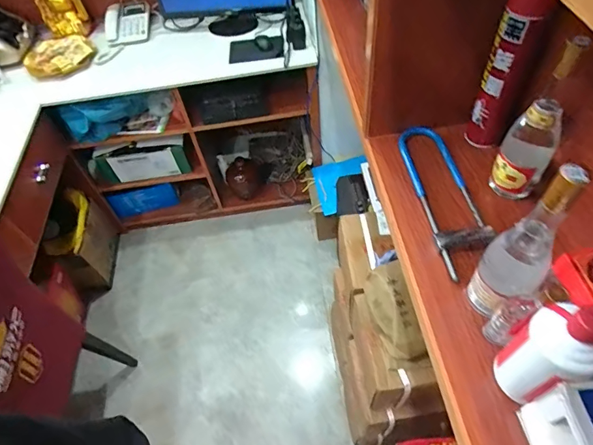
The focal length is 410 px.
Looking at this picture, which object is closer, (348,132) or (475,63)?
(475,63)

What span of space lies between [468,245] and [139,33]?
152.8 cm

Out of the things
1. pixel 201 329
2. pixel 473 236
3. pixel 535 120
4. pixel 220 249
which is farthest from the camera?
pixel 220 249

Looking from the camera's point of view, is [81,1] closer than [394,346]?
No

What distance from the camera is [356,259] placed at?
102.3 centimetres

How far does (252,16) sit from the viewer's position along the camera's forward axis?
1.552m

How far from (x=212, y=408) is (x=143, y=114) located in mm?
1162

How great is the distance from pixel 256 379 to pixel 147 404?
414 millimetres

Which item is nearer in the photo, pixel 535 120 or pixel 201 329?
pixel 535 120

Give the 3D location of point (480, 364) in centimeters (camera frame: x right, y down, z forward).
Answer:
(25.2, 19.4, 56.0)

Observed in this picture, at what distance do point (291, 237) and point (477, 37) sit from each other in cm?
134.9

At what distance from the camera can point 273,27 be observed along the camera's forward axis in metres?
1.543

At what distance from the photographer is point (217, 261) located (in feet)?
6.308

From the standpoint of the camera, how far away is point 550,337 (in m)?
0.426

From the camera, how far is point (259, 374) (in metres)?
1.630

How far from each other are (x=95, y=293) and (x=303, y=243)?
1005 millimetres

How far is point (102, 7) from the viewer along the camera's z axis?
5.327 ft

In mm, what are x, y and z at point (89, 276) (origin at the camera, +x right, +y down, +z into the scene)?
(-945, 245, 1861)

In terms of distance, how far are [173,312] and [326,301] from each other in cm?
66.1

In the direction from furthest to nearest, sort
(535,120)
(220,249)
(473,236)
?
(220,249), (473,236), (535,120)

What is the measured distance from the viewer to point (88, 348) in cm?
157.0

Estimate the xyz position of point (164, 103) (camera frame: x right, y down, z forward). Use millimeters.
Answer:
(-513, -464, 1591)

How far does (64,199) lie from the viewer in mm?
1780
